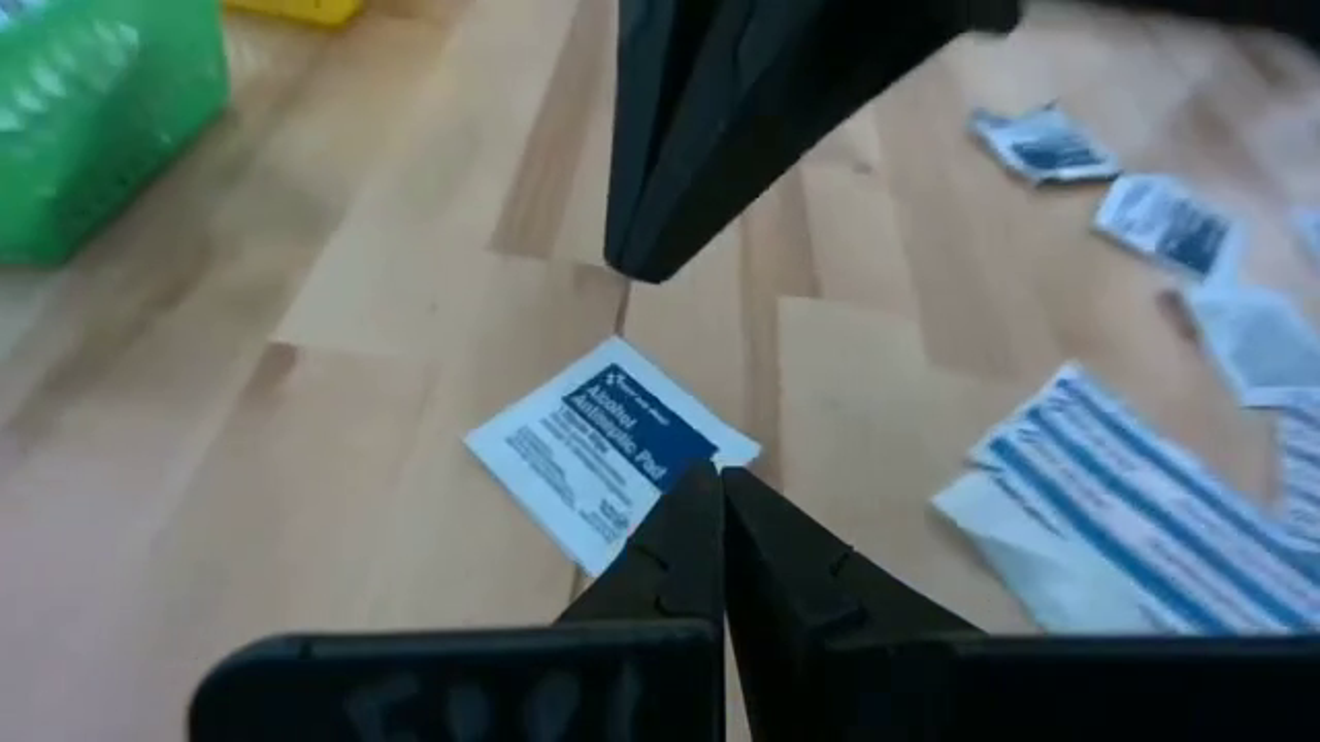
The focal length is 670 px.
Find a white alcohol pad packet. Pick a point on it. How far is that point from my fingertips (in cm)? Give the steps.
Where the fingertips would meet: at (727, 493), depth ≈ 11.0 cm
White alcohol pad packet: at (611, 448), depth ≈ 16.1 cm
Ahead = object depth − fingertip depth = 16.1 − 11.0 = 5.1 cm
Right of the fingertips ≈ -2.3 cm
Down from the fingertips ≈ -0.2 cm
Straight-line distance = √(ahead² + right² + down²) = √(5.1² + (-2.3)² + (-0.2)²) = 5.6 cm
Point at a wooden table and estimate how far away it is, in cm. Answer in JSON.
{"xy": [392, 268], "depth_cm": 18.7}
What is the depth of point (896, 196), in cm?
23.9
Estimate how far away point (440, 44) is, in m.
0.263
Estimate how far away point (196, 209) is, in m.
0.192
